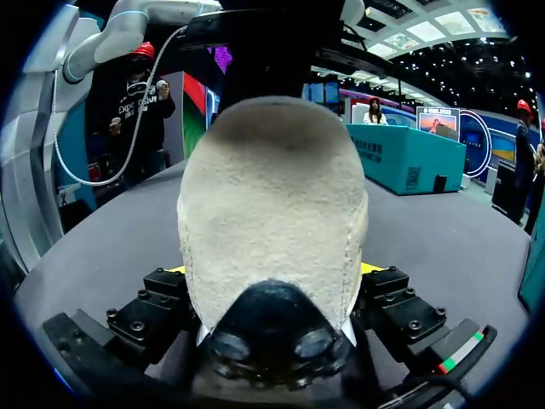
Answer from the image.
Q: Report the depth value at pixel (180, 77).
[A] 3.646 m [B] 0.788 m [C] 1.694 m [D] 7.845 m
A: A
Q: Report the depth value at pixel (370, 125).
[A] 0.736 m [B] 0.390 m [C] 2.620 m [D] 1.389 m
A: B
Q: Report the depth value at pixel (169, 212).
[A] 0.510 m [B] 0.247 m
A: B
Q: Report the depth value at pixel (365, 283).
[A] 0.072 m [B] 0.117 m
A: A
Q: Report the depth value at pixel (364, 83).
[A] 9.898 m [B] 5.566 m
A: B
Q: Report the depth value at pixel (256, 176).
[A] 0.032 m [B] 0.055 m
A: B
